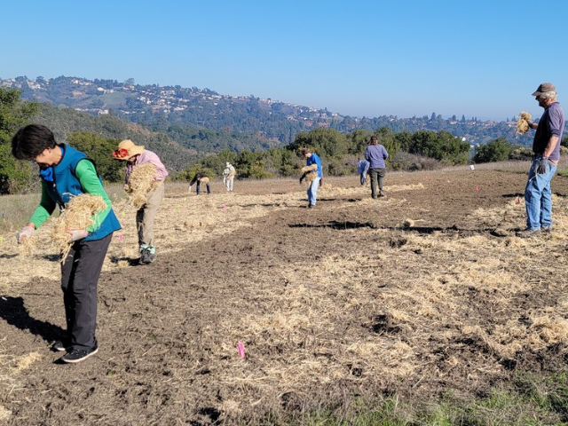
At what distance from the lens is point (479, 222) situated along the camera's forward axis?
408 inches

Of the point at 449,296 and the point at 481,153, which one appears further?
the point at 481,153

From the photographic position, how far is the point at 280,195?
1909 centimetres

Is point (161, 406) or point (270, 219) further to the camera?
point (270, 219)

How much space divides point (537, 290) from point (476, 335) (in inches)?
66.2

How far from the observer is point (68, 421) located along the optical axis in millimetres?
3680

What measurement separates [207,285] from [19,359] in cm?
262

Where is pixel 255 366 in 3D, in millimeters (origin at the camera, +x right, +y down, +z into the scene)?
(-257, 1366, 4387)

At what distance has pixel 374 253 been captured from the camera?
8.20 metres

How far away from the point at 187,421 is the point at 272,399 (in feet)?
2.13

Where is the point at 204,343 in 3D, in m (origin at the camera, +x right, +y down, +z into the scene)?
(-0.78, 1.28, 4.86)

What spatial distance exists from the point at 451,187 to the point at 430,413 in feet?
54.2

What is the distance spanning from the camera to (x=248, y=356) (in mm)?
4570

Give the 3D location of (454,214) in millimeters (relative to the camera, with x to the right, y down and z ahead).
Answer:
(4097, 32, 11789)

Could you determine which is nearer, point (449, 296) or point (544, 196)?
point (449, 296)

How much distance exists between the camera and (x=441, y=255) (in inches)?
305

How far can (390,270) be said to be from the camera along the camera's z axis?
7.09 metres

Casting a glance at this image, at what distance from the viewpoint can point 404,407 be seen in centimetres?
353

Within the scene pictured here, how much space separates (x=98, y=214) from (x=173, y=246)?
5.89 m

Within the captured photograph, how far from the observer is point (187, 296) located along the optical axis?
6359mm

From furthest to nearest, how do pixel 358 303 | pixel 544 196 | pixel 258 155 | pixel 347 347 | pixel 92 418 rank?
pixel 258 155
pixel 544 196
pixel 358 303
pixel 347 347
pixel 92 418

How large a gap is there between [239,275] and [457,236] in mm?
4212

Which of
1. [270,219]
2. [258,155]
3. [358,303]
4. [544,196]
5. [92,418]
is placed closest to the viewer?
[92,418]
